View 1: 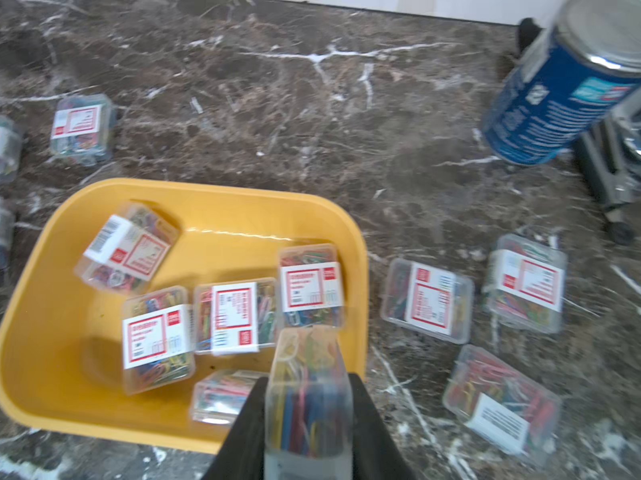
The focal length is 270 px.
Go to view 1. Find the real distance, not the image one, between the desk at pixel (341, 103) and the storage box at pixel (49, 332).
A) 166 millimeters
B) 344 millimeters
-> B) 344 millimeters
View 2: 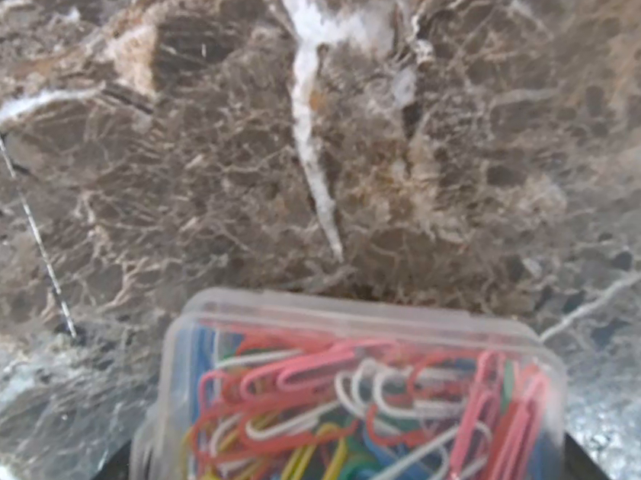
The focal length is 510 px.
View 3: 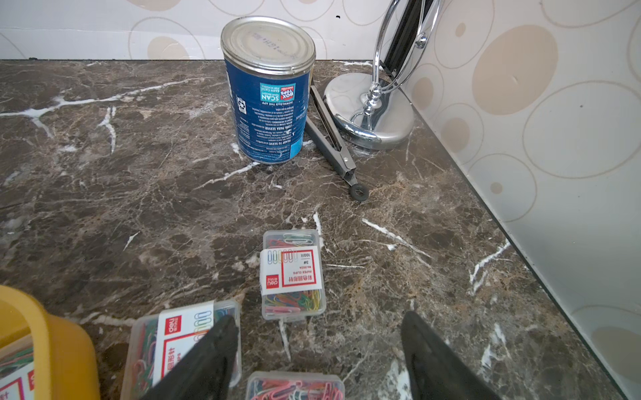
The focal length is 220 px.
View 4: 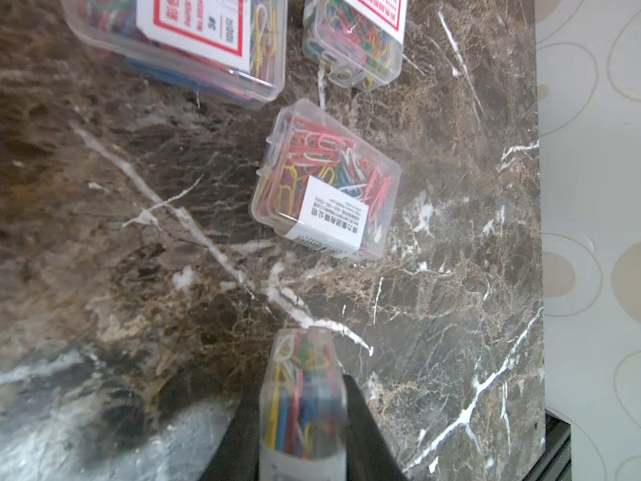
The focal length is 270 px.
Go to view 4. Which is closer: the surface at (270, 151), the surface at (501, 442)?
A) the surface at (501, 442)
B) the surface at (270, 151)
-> B) the surface at (270, 151)
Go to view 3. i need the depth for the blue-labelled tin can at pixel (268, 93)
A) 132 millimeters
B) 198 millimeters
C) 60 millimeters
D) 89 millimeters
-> B) 198 millimeters
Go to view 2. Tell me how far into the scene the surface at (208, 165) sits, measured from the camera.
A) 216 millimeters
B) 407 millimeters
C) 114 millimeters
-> C) 114 millimeters
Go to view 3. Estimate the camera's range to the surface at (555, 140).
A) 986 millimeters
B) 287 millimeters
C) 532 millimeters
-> B) 287 millimeters
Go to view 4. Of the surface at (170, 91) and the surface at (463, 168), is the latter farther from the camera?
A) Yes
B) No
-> A) Yes
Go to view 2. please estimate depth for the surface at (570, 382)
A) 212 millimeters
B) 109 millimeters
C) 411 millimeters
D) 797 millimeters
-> B) 109 millimeters
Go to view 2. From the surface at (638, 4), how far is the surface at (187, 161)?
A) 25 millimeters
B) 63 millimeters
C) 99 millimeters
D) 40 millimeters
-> C) 99 millimeters
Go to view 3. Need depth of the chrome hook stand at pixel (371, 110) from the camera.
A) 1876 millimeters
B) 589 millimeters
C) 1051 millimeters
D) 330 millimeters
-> D) 330 millimeters
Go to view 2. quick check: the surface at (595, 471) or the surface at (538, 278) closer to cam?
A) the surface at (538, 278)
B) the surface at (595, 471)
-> B) the surface at (595, 471)
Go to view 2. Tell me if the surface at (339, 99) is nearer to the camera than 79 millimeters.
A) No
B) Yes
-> A) No
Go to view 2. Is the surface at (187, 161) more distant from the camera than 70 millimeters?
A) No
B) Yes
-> B) Yes
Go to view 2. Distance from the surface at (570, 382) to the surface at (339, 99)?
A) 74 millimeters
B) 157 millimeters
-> A) 74 millimeters
